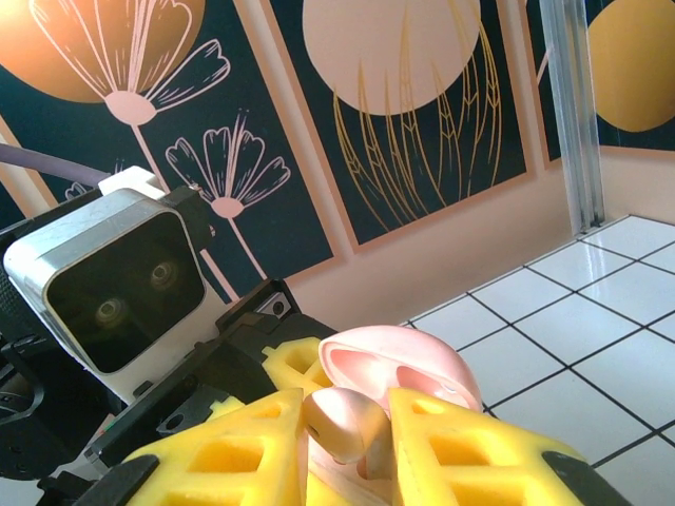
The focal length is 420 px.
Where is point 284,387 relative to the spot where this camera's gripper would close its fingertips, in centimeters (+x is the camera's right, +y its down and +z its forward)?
(-1.9, 0.7, 4.0)

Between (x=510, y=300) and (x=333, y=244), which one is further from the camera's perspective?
(x=333, y=244)

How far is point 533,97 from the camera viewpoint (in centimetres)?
65.0

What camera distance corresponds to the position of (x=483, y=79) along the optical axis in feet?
2.039

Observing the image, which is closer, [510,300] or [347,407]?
[347,407]

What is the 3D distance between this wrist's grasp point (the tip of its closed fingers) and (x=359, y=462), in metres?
0.011

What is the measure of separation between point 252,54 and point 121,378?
19.70 inches

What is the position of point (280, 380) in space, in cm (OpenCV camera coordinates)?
(-1.9, 4.0, 13.5)

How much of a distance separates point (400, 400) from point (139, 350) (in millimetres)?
90

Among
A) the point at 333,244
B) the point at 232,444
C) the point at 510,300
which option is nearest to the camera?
the point at 232,444

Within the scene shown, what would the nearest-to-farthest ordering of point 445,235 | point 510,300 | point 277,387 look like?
1. point 277,387
2. point 510,300
3. point 445,235

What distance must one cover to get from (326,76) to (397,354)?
53.8cm

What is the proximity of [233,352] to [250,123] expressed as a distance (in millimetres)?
469

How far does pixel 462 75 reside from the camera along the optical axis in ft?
2.008

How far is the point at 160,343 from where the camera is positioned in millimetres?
144

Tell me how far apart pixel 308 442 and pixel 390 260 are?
0.594m

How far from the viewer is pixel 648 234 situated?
59.9 cm

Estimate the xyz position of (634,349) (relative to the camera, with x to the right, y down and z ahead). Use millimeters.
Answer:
(313, 97, 435)

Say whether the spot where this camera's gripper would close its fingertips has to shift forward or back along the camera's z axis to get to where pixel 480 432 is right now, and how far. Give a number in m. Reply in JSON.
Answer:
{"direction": "back", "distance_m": 0.024}

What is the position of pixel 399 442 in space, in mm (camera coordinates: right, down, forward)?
(10, 30, 68)

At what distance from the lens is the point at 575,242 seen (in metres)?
0.648

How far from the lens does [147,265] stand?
121mm

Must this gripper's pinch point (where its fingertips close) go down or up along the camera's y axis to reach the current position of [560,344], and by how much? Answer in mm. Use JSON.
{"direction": "down", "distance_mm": 66}

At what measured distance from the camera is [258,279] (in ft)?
2.071

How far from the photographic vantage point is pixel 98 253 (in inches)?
4.23

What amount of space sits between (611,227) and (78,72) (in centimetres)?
78.0
